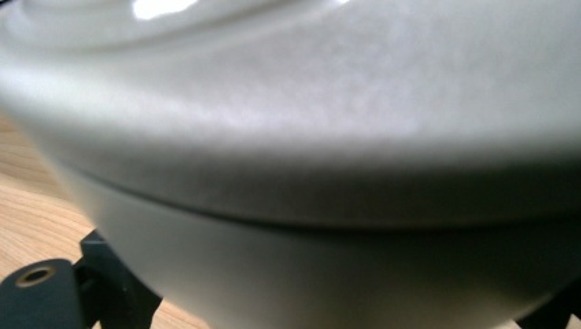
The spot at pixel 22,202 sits 23.0 cm from the camera.
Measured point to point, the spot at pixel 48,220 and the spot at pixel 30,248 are 2.4 cm apart.
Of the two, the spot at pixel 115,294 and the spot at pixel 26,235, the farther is the spot at pixel 26,235.
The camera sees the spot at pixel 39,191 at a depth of 23.8 cm.
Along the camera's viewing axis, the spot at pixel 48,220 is 21.7 cm out.
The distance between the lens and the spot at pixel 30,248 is 19.9 cm.
